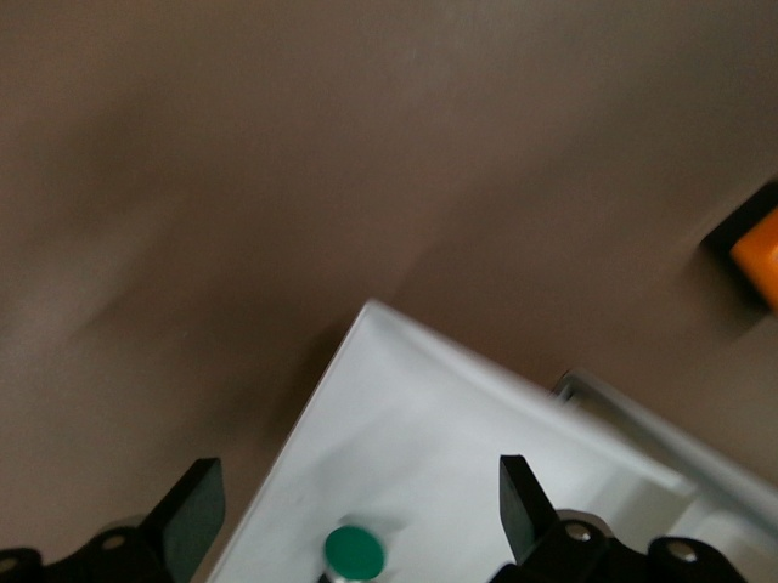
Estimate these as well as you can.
- Project the fingertip-to-green cap near x=354, y=550 vector onto the approach axis: how long is it, in inches?
- 5.0 inches
- Lining up with the green cap near x=354, y=550 — what's the left/right and up/down move for the gripper, in inches?
- 0.5 inches to the left; 4.9 inches down
